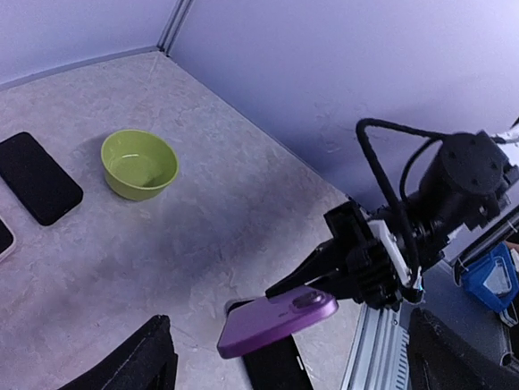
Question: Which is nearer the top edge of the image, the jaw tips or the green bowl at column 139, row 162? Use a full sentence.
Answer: The green bowl at column 139, row 162 is nearer the top of the image than the jaw tips.

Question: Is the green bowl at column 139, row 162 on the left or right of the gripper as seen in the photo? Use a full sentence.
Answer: With respect to the fingers, the green bowl at column 139, row 162 is located on the left.

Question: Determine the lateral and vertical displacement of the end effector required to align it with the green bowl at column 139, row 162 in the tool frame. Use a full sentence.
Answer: The in-plane displacement from the gripper axis to the green bowl at column 139, row 162 amounts to 21.8 centimetres to the left and 8.6 centimetres down.

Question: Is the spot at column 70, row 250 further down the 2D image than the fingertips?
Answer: No.

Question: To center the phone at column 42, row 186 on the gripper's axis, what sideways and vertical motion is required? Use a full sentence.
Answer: Aligning the claw with the phone at column 42, row 186 in the gripper's own frame takes 30.8 centimetres to the left and 6.3 centimetres down.

